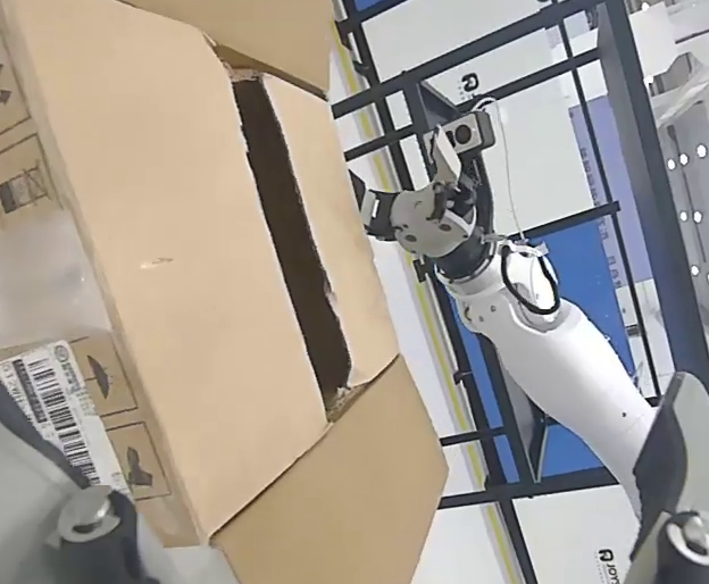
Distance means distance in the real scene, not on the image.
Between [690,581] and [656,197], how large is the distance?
920 millimetres

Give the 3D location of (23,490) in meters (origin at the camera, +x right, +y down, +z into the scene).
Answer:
(-0.050, 0.030, 0.082)

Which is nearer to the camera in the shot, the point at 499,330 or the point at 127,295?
the point at 127,295

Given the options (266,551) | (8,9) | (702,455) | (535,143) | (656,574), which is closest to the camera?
(656,574)

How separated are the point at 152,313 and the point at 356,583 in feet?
0.612

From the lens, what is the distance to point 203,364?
24.1cm

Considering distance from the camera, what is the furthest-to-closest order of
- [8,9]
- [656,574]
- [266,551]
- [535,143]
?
1. [535,143]
2. [266,551]
3. [8,9]
4. [656,574]

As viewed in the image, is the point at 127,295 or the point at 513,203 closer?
the point at 127,295

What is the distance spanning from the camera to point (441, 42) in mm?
3029

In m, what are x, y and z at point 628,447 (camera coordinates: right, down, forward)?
(0.292, 0.163, 0.540)

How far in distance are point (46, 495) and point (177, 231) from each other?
0.176 metres

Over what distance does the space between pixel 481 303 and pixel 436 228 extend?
4.10 inches

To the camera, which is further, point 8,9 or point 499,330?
point 499,330

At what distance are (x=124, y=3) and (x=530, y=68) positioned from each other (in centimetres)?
304.2

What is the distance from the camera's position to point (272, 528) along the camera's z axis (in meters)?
0.248

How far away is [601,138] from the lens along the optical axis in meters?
2.875

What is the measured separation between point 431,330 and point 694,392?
323.0 cm

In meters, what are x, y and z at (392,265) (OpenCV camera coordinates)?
(0.212, -0.145, 3.061)

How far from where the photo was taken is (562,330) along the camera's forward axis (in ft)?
1.750

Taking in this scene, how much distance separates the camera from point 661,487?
0.320 ft

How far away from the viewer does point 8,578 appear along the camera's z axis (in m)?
0.078

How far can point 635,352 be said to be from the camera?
3.003 meters

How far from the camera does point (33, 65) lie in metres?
0.203
